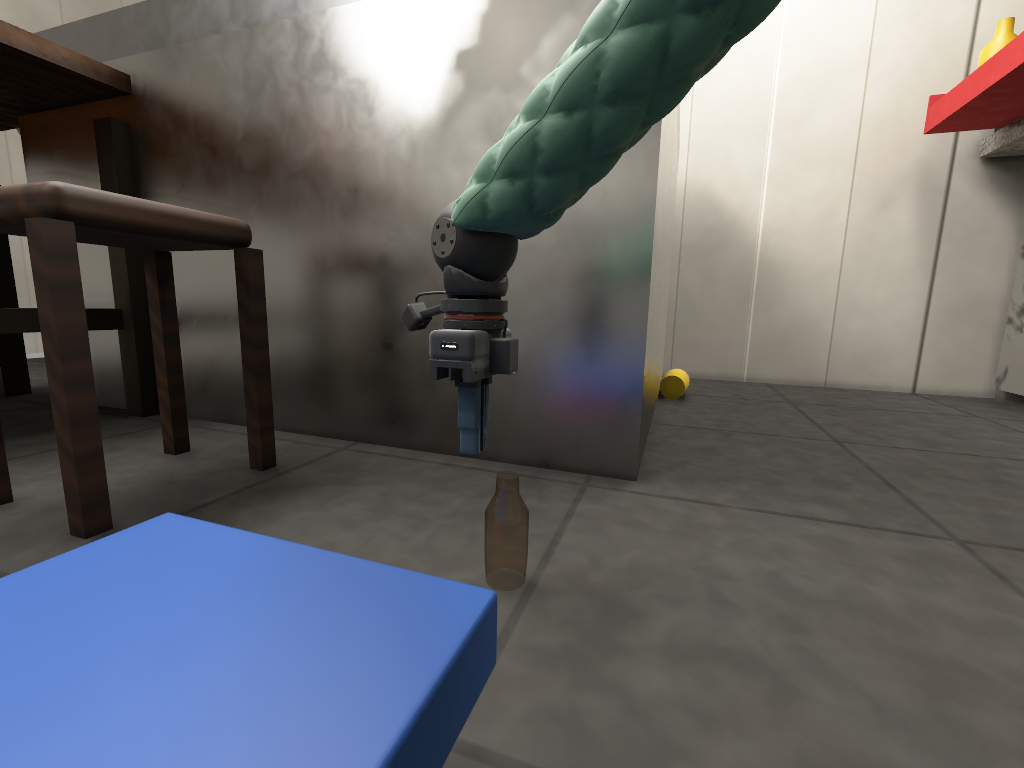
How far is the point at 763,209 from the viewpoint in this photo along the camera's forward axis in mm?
1866

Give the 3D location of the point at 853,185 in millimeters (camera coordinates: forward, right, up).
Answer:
(1756, 1301, 756)

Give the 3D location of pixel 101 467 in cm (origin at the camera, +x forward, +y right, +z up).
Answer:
(57.8, -51.5, -10.5)

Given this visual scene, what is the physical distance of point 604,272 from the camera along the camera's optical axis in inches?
30.20

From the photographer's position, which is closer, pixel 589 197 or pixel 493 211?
pixel 493 211

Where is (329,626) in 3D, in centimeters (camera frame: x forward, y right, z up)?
(23.7, -9.4, -12.5)

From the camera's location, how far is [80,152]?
1.152 m

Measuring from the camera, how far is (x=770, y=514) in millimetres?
682

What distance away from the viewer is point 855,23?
5.523 feet

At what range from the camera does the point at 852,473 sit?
2.842ft

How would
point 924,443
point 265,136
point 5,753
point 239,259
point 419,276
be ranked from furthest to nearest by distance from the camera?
point 924,443 > point 265,136 > point 419,276 > point 239,259 > point 5,753

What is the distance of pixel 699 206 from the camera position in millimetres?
1942

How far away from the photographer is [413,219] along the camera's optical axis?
2.856 ft

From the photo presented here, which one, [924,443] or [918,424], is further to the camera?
[918,424]

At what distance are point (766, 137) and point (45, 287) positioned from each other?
219.5 cm

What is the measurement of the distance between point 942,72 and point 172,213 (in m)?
2.381

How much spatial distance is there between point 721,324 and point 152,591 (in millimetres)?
2077

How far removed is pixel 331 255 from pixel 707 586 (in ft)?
2.880

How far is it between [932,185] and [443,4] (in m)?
1.873

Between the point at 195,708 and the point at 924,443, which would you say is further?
the point at 924,443

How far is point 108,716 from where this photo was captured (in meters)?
0.183

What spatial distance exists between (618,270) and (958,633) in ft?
1.924

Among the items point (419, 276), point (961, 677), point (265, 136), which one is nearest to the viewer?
point (961, 677)
